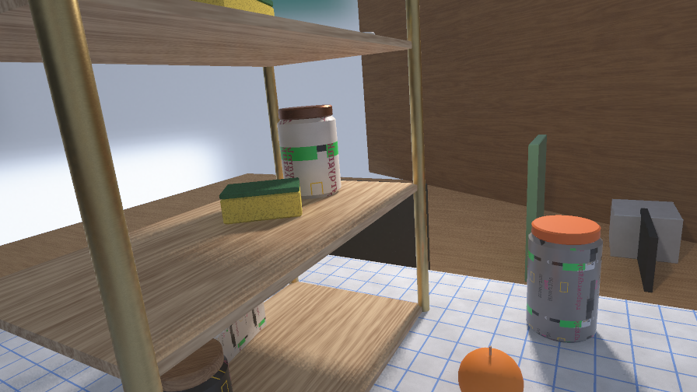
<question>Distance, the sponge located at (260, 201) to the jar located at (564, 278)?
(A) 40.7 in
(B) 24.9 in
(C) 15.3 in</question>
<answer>C</answer>
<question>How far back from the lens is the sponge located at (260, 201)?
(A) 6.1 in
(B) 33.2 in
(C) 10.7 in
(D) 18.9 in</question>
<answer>D</answer>
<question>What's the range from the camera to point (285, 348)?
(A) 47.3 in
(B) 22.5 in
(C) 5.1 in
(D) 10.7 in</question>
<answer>B</answer>
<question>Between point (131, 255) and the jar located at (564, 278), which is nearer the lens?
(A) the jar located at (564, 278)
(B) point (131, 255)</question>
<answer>B</answer>
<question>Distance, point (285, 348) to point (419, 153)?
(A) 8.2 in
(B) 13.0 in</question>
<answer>B</answer>
